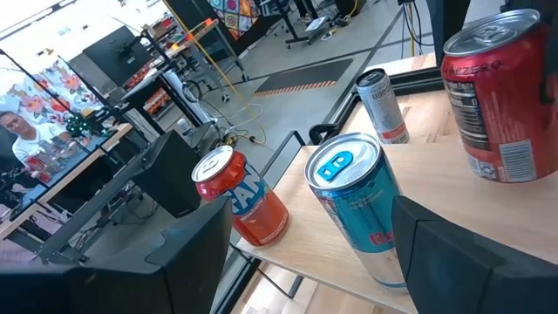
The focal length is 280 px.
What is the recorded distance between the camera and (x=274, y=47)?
4.99m

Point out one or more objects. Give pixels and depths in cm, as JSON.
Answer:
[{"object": "blue can", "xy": [357, 205], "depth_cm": 17.0}]

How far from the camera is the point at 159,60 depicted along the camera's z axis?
10.554 ft

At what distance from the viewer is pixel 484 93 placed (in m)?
0.18

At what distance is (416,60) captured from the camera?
76.3 centimetres

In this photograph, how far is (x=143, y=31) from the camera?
2935 millimetres

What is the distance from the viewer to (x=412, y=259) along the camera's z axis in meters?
0.08

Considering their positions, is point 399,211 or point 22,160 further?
point 22,160

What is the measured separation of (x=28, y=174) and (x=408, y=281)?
2.98 metres

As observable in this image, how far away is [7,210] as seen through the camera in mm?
2166

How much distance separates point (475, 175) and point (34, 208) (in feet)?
9.03

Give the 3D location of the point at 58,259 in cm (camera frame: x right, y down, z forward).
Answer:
(-185.1, 83.0, 232.3)

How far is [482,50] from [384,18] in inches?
151.15

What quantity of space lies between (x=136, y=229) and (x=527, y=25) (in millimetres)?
3112

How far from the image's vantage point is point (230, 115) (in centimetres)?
373.4

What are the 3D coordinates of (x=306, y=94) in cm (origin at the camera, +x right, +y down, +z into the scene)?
(26.6, -69.3, 301.8)

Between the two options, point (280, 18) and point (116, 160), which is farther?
point (280, 18)

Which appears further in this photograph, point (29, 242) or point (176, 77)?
point (176, 77)
